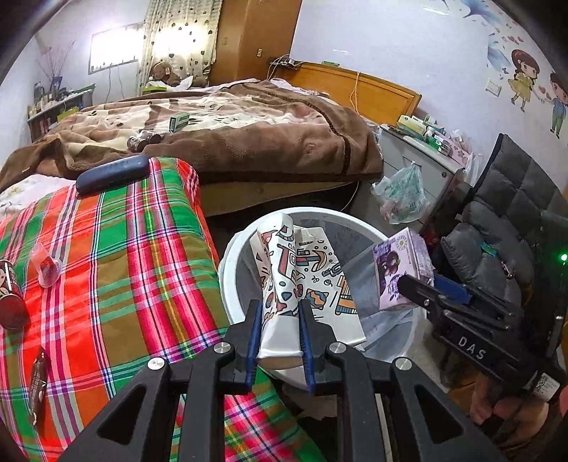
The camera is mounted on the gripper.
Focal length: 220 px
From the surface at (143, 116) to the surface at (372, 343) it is 1180 millimetres.
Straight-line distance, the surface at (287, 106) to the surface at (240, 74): 1044 millimetres.
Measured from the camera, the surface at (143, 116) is 735 millimetres away.
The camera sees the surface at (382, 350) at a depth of 235 millimetres.
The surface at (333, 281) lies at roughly 131 millimetres from the camera.
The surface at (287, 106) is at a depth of 978 millimetres.
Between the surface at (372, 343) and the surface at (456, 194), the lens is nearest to the surface at (372, 343).
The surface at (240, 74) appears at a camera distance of 1481 millimetres.
